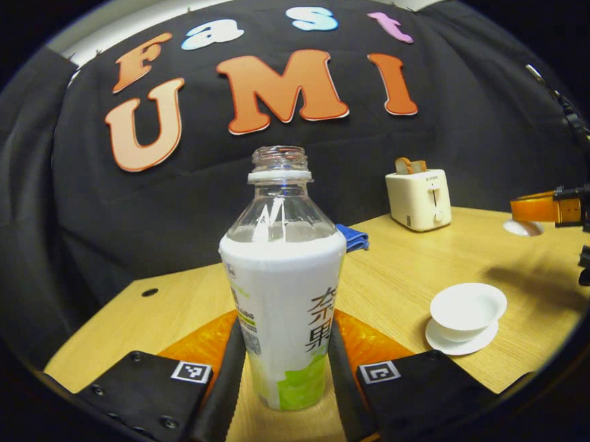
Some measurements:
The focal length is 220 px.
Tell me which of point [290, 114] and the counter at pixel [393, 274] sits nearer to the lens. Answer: The counter at pixel [393, 274].
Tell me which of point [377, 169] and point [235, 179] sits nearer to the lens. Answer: Point [235, 179].
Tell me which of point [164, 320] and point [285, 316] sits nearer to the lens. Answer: Point [285, 316].
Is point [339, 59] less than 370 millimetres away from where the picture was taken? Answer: No.
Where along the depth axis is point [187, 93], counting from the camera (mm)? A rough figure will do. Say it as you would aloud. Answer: Four hundred ninety-five millimetres.
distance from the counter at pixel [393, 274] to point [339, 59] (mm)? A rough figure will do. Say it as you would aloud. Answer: Seven hundred seventy-two millimetres.
